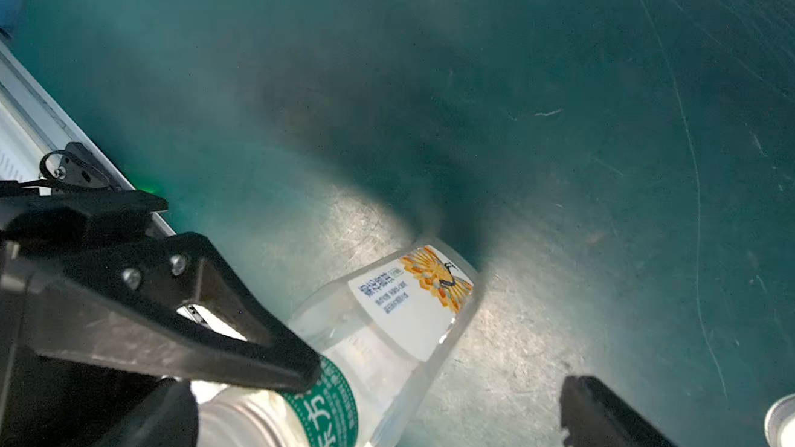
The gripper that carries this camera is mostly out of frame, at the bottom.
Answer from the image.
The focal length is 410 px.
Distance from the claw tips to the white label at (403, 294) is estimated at 3.7 in.
